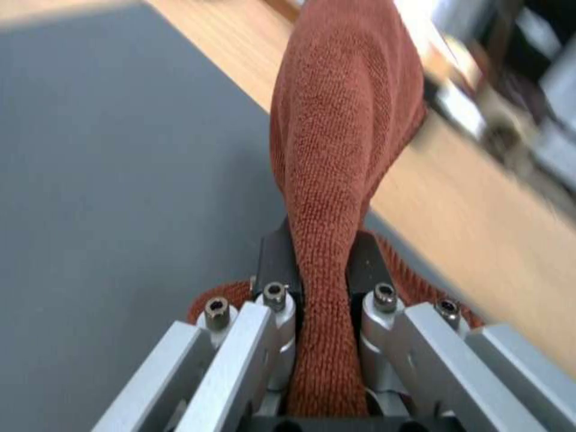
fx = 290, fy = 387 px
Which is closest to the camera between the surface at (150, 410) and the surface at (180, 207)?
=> surface at (150, 410)
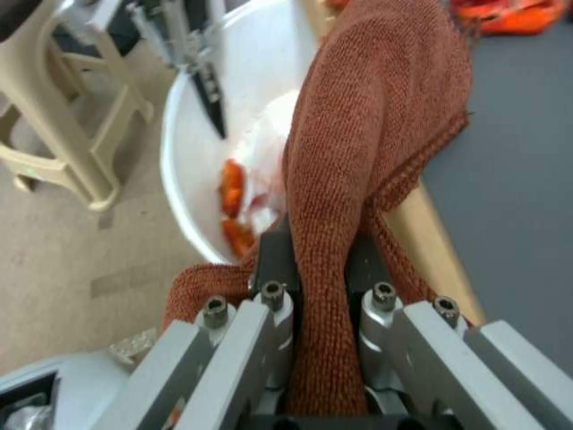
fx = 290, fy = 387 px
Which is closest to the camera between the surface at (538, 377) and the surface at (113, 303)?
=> surface at (538, 377)
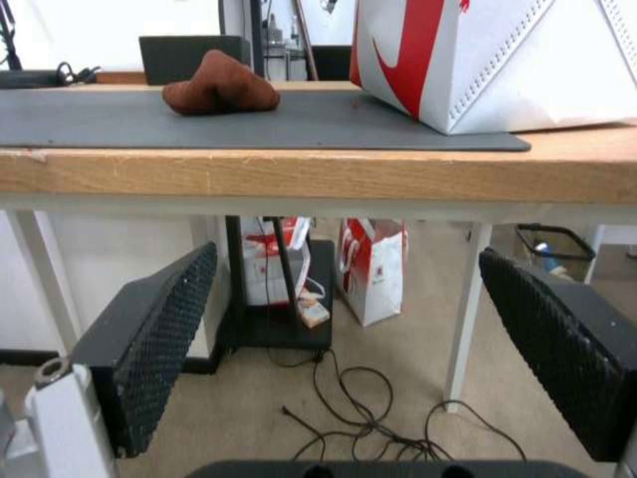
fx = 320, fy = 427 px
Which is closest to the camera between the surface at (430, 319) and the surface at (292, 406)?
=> surface at (292, 406)
